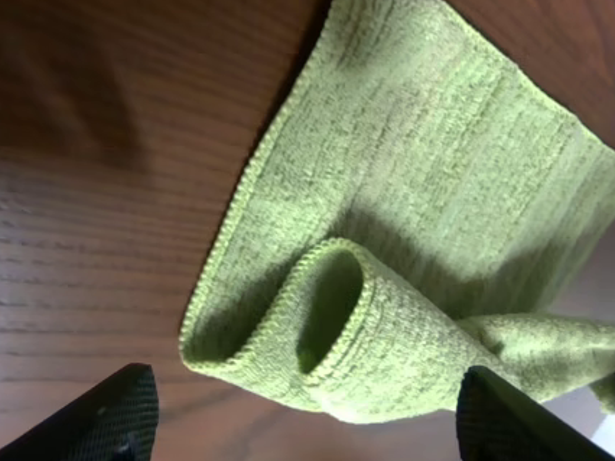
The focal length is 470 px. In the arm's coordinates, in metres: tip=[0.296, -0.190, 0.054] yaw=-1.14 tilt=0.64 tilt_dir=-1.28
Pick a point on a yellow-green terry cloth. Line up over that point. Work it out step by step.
Yellow-green terry cloth: pixel (432, 194)
Going straight down, the gripper lands at: (167, 241)
Gap right in the image: about 0.116 m
Gap up in the image: about -0.017 m (as if seen from straight overhead; perspective puts the point's pixel above the landing spot)
Image right, in the arm's axes = (cos(yaw), sin(yaw)) = (cos(-1.14), sin(-1.14)) = (0.418, -0.909)
Image up, in the arm's axes = (-sin(yaw), cos(yaw)) = (0.909, 0.418)
Move = gap right * image right + gap up * image up = 0.116 * (0.418, -0.909) + (-0.017) * (0.909, 0.418) = (0.033, -0.113) m
Goal = tip + move = (0.296, -0.190) + (0.033, -0.113) = (0.329, -0.303) m
Length of the move = sqrt(0.033^2 + (-0.113)^2) = 0.118 m
Lined up already (within 0.02 m)? 0.118 >= 0.02, so no
